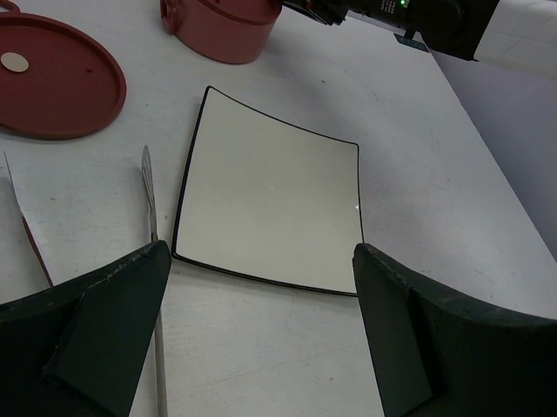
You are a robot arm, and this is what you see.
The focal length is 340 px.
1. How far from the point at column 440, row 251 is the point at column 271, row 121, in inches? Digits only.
11.7
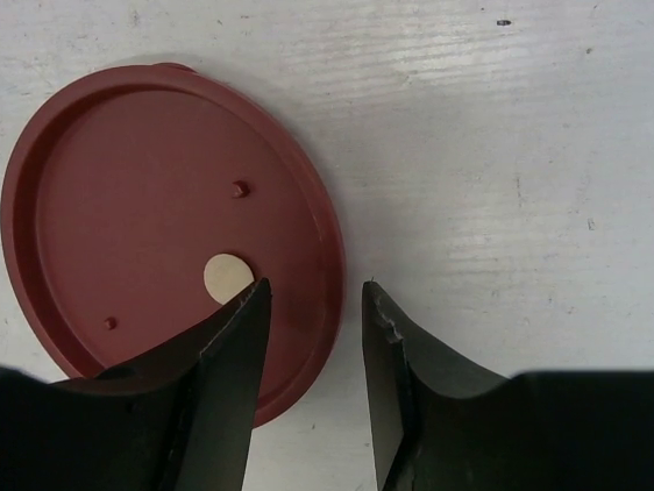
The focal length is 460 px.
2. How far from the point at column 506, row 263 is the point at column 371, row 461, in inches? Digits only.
4.1
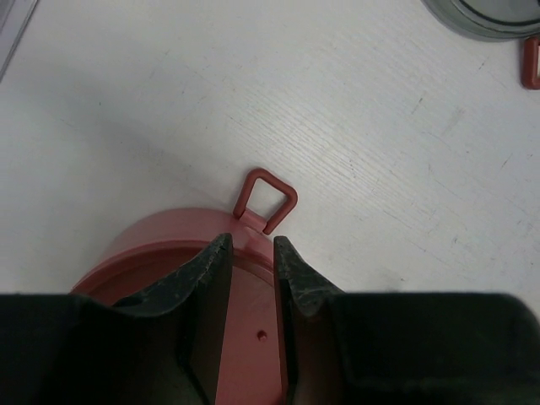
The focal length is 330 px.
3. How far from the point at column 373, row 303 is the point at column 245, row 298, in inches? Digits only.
5.7
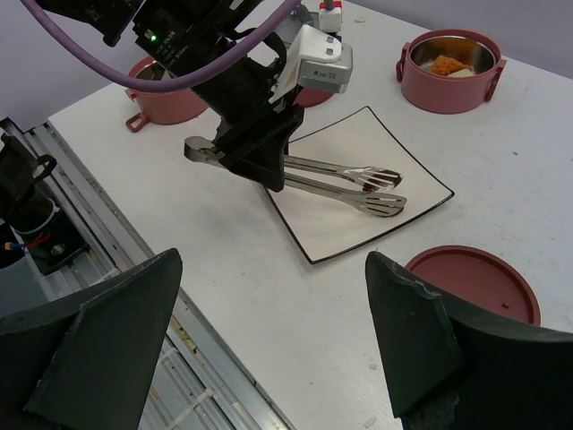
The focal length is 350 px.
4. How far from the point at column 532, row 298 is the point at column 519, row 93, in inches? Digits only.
15.2
